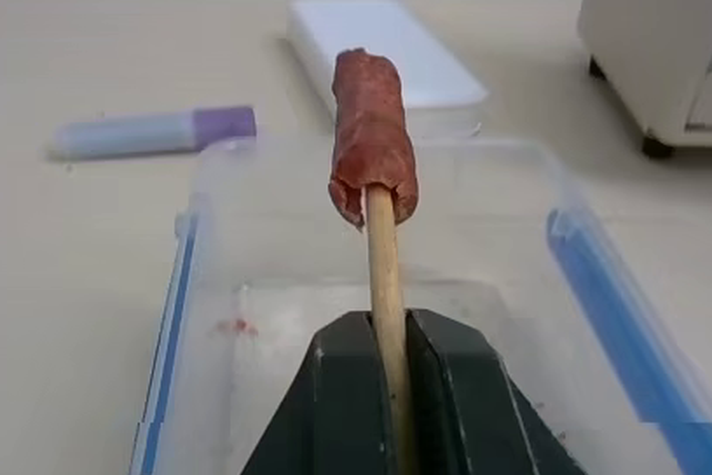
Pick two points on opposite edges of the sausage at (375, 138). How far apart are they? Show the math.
Physical size ≈ 1.4 cm
Edges: (335, 138), (409, 138)
Size in pixels = 409 - 335 = 74 px
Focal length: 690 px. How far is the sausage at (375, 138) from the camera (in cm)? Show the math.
Depth = focal length * physical size / size in pixels = 690 * 1.4 / 74 = 13.1 cm
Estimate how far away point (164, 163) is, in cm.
36.4
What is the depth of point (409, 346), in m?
0.088
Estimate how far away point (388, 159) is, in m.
0.123
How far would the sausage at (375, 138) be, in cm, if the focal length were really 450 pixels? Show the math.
Depth = focal length * physical size / size in pixels = 450 * 1.4 / 74 = 8.5 cm
